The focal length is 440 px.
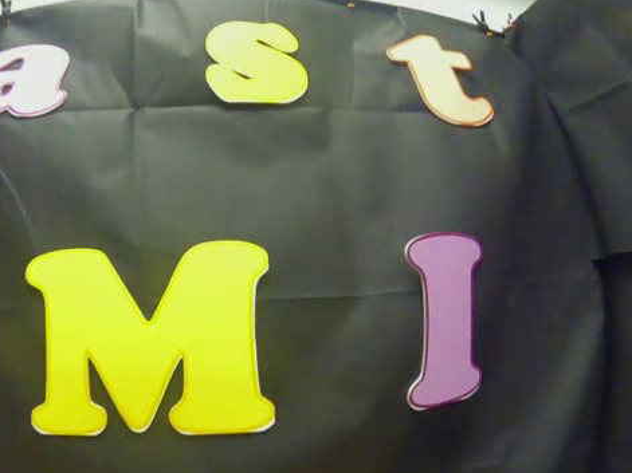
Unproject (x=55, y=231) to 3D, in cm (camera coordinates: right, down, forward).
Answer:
(-38.8, -2.2, 57.0)

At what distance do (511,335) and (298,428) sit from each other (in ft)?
1.465

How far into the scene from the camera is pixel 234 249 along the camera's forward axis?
2.056ft

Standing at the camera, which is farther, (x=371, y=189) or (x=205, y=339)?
(x=371, y=189)

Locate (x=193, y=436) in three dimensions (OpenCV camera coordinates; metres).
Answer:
(-0.157, 0.314, 0.521)

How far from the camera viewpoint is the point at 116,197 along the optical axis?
615mm

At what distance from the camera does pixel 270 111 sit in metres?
0.751

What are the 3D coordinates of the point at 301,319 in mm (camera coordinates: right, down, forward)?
(-20, 137, 624)

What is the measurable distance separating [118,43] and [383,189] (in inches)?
23.42

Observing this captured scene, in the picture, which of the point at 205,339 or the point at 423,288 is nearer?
the point at 205,339

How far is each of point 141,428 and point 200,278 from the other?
260mm

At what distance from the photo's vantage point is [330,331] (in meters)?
0.633

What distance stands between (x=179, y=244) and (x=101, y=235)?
0.121 metres

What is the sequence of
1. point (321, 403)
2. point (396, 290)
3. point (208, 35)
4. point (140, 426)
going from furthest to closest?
1. point (208, 35)
2. point (396, 290)
3. point (321, 403)
4. point (140, 426)

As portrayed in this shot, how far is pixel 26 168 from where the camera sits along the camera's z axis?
1.942 feet

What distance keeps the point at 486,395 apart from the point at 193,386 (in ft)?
1.694

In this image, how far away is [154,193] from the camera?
0.634 m

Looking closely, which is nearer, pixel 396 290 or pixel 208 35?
pixel 396 290

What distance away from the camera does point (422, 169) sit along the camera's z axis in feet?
2.566

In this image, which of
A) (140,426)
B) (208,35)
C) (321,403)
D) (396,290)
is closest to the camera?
(140,426)

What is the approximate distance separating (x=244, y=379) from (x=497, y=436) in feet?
1.645

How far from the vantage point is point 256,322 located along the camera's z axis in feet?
1.978

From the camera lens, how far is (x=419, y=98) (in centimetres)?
85.0
